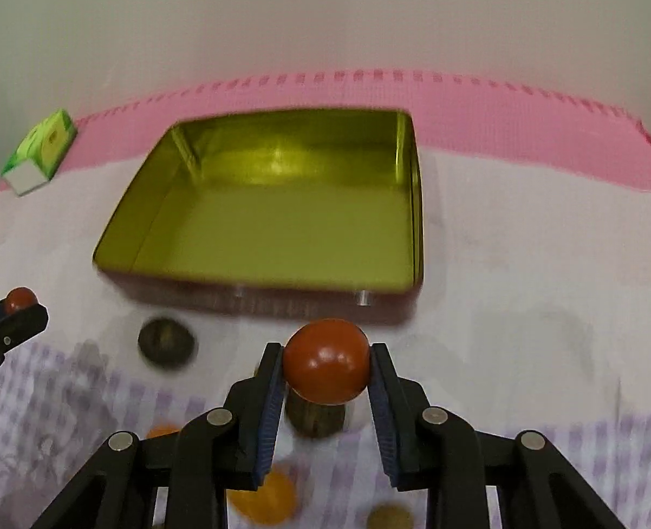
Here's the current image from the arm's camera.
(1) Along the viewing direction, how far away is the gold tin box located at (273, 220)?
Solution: 27.8 centimetres.
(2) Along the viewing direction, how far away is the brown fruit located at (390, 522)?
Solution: 15.1 centimetres.
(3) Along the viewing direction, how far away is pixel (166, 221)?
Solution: 29.3 centimetres.
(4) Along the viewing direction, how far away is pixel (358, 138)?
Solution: 29.8 centimetres.
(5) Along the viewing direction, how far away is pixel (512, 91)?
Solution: 34.6 centimetres.
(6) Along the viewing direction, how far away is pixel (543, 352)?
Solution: 19.2 centimetres.
